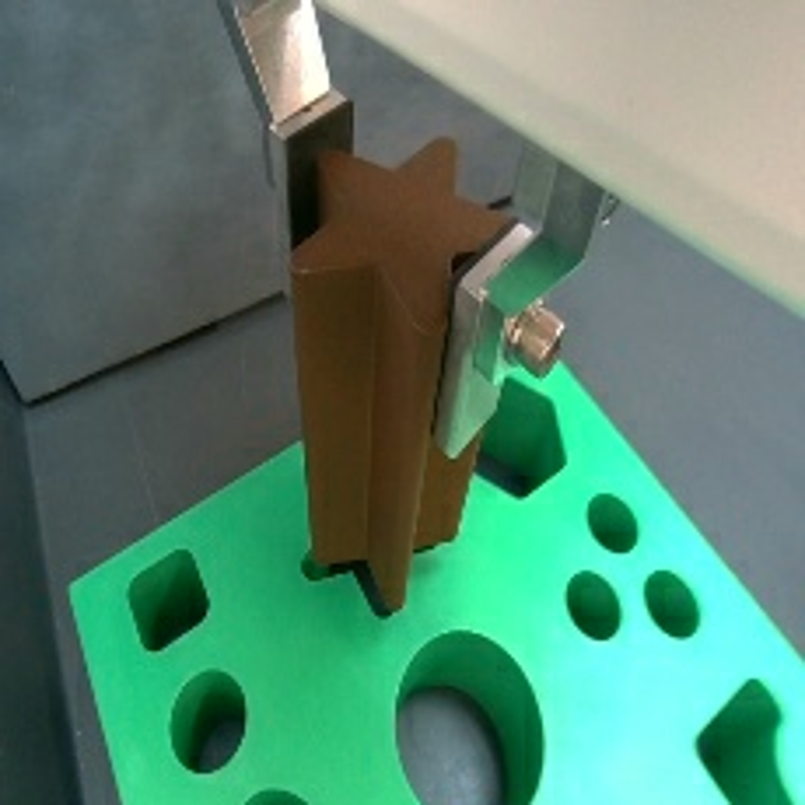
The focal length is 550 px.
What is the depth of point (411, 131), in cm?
35.9
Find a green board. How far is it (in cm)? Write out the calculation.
Pixel: (645, 712)
Edge pixels: (82, 631), (775, 631)
Span in pixels = 775 - 82 = 693 px
Actual span: about 26.2 cm
Distance = focal length * actual span / span in pixels = 550 * 26.2 / 693 = 20.8 cm
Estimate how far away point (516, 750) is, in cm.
21.6
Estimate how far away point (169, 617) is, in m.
0.24
